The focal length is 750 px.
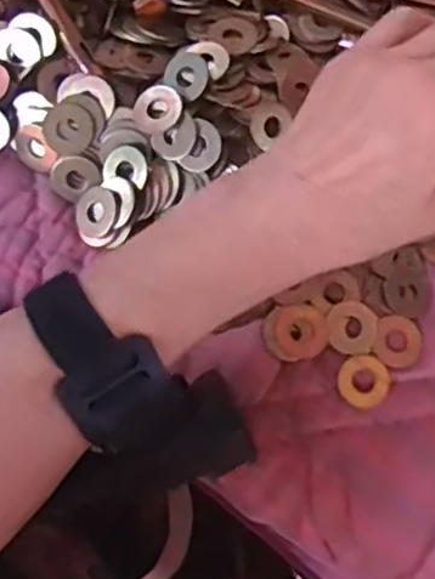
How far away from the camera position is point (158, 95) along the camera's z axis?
1.173 ft

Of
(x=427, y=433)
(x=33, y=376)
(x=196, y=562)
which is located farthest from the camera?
(x=196, y=562)

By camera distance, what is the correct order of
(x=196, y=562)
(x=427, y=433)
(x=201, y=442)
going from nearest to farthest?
(x=201, y=442)
(x=427, y=433)
(x=196, y=562)

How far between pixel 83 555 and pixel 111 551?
18.9 cm

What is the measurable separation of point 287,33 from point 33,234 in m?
0.17

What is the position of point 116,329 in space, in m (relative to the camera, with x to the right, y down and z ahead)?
(-0.035, 0.013, 0.272)

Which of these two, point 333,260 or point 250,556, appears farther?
point 250,556

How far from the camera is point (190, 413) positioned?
0.30 meters

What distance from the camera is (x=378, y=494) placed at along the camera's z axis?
1.112 feet

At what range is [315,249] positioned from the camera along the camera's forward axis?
280 mm

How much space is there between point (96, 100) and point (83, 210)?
0.05m

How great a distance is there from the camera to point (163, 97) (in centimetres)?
35.7

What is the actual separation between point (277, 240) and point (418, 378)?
4.67 inches

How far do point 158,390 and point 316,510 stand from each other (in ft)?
0.36

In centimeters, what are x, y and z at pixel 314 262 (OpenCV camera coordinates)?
(3.7, -1.0, 28.3)

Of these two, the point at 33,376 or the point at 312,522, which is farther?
the point at 312,522

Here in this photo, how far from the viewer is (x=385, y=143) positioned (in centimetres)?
26.3

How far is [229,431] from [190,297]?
0.211 feet

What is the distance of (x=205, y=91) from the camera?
353mm

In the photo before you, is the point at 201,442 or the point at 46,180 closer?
the point at 201,442

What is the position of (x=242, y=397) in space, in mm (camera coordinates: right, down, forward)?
(12, 48, 348)

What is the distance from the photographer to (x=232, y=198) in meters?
0.28

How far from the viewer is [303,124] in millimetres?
292
